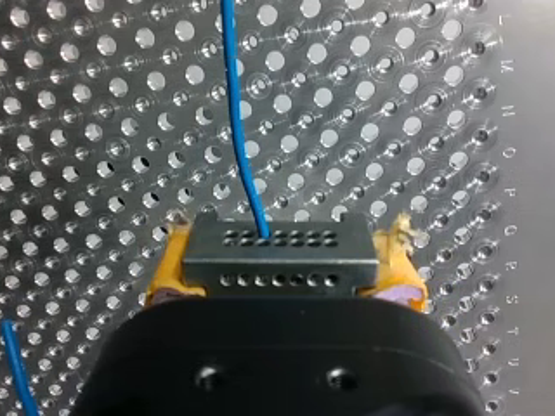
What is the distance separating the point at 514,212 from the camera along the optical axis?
0.847 ft

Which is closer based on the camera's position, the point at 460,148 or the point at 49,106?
the point at 460,148

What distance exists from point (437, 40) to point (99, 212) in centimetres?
19.5

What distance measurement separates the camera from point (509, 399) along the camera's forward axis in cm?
29.7

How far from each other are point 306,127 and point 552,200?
12.5 centimetres

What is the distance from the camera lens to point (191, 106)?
261 millimetres

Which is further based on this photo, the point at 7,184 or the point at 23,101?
the point at 7,184

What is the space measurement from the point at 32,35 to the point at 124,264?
5.07 inches

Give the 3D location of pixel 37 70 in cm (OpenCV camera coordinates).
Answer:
(-12.1, -7.0, 26.5)

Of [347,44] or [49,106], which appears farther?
[49,106]

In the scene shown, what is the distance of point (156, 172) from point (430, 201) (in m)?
0.143

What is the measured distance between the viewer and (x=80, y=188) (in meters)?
0.285

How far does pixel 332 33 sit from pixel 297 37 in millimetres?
16

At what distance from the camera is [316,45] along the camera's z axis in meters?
0.243

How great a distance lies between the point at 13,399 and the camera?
0.350 meters

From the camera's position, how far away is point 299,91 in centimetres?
25.1

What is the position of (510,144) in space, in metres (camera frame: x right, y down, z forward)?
(0.110, -0.030, 0.247)

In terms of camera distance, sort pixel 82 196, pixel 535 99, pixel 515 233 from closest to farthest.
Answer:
pixel 535 99
pixel 515 233
pixel 82 196

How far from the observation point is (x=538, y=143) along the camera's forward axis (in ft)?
0.803

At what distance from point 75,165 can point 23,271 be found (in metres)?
0.080

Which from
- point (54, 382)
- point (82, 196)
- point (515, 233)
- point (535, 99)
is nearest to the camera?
point (535, 99)

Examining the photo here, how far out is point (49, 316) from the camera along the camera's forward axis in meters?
0.320

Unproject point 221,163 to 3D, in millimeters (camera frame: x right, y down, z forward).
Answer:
(-29, -23, 269)
